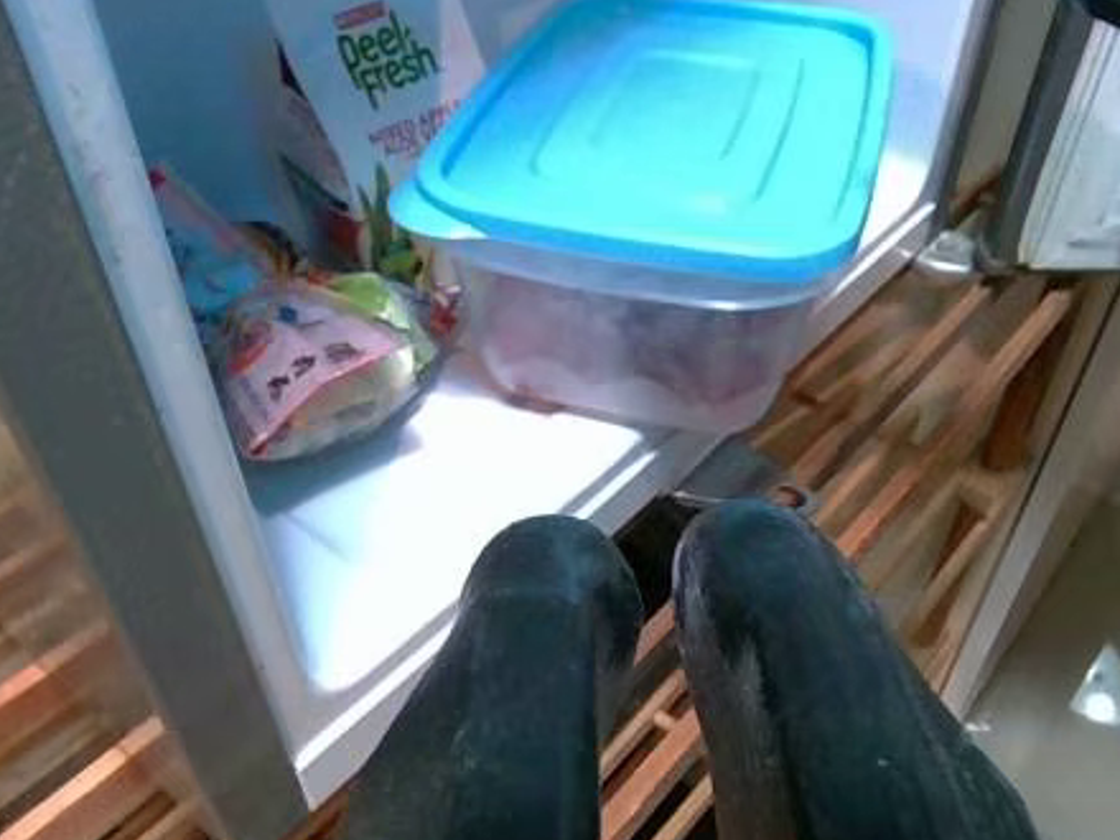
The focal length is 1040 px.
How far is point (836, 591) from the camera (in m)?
0.08
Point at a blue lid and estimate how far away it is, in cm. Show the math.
Location: (691, 133)
Edges: (467, 99), (877, 157)
Span in the image = √((877 − 467)² + (157 − 99)²) = 414 px
Physical span ≈ 13.1 cm
Distance = focal length × physical span ÷ span in the image = 1040 × 13.1 ÷ 414 = 32.9 cm
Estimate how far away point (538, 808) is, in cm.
6.1
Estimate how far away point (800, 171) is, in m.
0.31
